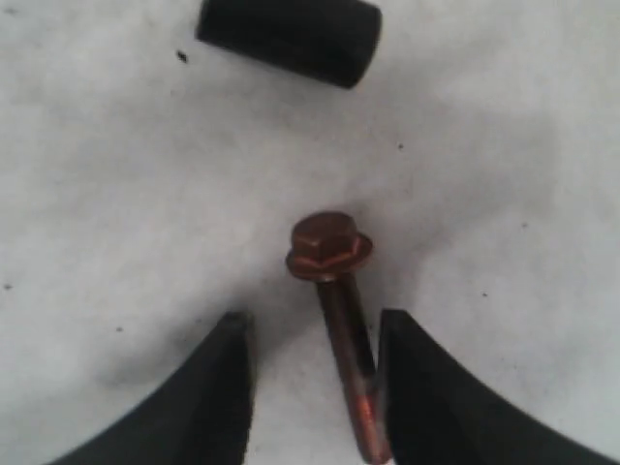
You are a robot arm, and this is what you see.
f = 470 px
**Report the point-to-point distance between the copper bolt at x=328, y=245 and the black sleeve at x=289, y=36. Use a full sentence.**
Taking depth into account, the copper bolt at x=328, y=245 and the black sleeve at x=289, y=36 are 0.044 m apart.

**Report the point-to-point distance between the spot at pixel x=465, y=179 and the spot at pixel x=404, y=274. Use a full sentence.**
Taking depth into account, the spot at pixel x=465, y=179 and the spot at pixel x=404, y=274 are 0.030 m apart.

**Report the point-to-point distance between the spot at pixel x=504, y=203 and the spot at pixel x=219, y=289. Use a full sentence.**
Taking depth into account, the spot at pixel x=504, y=203 and the spot at pixel x=219, y=289 are 0.079 m apart.

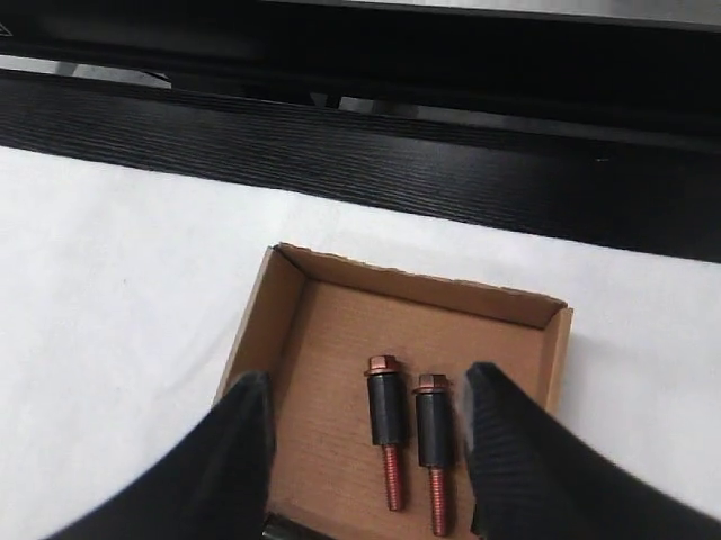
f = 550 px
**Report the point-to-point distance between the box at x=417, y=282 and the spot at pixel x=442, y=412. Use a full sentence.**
Taking depth into account, the box at x=417, y=282 and the spot at pixel x=442, y=412 are 0.067 m apart.

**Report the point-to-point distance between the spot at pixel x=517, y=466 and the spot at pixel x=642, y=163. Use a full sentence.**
Taking depth into account, the spot at pixel x=517, y=466 and the spot at pixel x=642, y=163 are 0.288 m apart.

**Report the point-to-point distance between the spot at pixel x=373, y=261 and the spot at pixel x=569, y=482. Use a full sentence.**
Taking depth into account, the spot at pixel x=373, y=261 and the spot at pixel x=569, y=482 are 0.264 m apart.

